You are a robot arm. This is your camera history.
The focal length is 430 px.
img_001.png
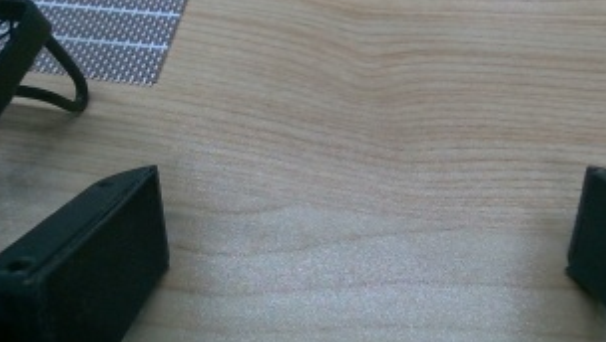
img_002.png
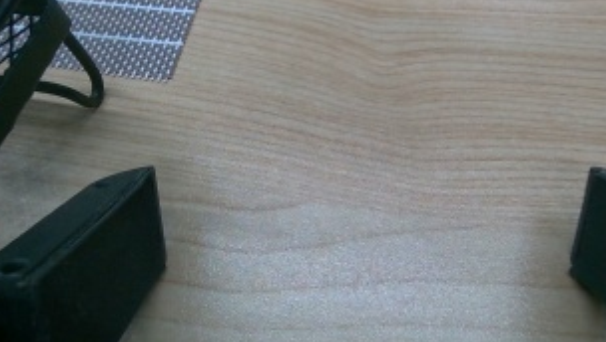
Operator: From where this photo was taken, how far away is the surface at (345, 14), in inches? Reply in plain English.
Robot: 5.0 inches or so.
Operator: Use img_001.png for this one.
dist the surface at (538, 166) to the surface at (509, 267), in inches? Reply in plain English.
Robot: roughly 1.1 inches
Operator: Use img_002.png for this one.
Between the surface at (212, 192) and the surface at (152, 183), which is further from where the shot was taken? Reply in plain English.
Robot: The surface at (212, 192) lies farther out.
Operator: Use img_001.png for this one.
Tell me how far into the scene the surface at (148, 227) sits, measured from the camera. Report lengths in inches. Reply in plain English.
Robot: Estimated at 3.1 inches.
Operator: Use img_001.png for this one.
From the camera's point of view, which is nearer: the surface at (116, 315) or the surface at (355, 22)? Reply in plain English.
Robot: The surface at (116, 315) sits closer.
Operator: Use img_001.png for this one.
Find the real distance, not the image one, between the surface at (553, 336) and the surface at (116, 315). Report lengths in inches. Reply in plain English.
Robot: Looks like 3.3 inches.
